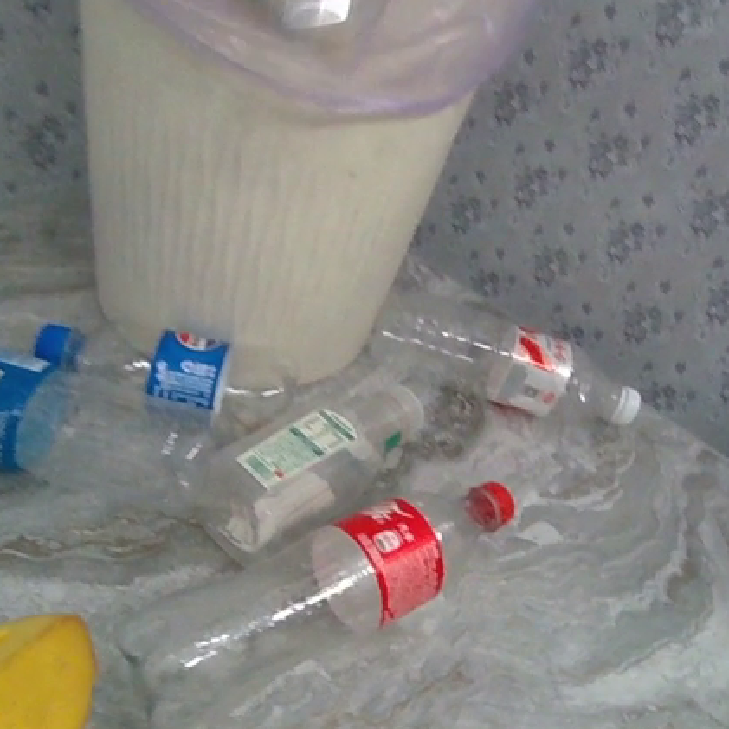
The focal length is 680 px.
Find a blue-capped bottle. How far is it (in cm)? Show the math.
Location: (220, 388)
Opposite edges: (152, 398), (176, 331)
Size in pixels = √((176 - 152)² + (398 - 331)²) = 71 px
Physical size ≈ 4.5 cm
Distance from the camera = focal length × physical size / size in pixels = 680 × 4.5 / 71 = 43.1 cm
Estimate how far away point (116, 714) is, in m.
0.311
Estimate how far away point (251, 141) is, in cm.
34.9
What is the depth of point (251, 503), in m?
0.366
